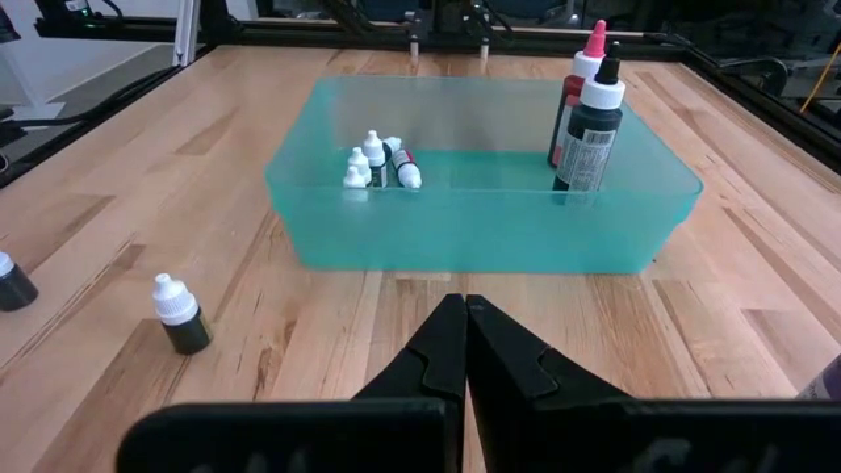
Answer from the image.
Prompt: If the goal is to move the gripper toward the translucent green tray at (486, 221), is the correct sideways direction left or right?
A. left
B. right
Response: B

Prompt: Considering only up and down in the image, which one takes the gripper toward the bottle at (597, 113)?
A. up
B. down
Response: A

Prompt: To bring the bottle over to the translucent green tray at (486, 221), does the robot need to move it down or up in the image?
A. up
B. down
Response: B

Prompt: Horizontal centring check: should the bottle move left or right, with the camera held still?
A. left
B. right
Response: A

